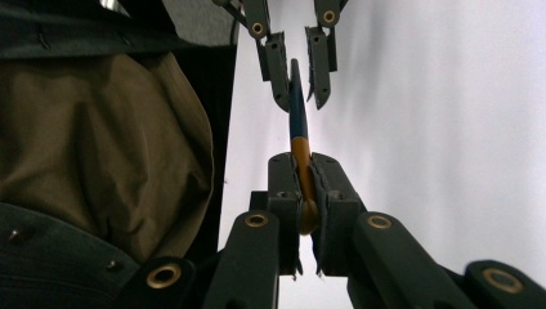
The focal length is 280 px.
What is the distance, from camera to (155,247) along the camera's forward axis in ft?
1.071

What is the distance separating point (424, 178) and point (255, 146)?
0.134 m

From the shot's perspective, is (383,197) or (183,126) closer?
(383,197)

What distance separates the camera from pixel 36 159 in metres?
0.268

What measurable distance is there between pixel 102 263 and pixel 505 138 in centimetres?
39.3

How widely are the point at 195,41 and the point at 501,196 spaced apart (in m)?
1.017

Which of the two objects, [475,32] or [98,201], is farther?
[98,201]

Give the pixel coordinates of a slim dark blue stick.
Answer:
(296, 108)

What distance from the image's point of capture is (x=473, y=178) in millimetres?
202

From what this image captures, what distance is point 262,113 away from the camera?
244mm

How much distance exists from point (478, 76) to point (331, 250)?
215 mm

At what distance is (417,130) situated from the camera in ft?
0.707

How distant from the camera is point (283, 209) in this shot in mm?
74

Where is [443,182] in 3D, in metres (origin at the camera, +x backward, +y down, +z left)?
(-0.205, 0.020, -0.126)

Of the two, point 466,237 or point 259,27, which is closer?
point 259,27

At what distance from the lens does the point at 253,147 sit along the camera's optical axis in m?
0.241

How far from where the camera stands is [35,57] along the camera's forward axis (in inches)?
10.86

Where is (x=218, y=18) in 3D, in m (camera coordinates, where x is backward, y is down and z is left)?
(-0.997, -0.486, 0.195)
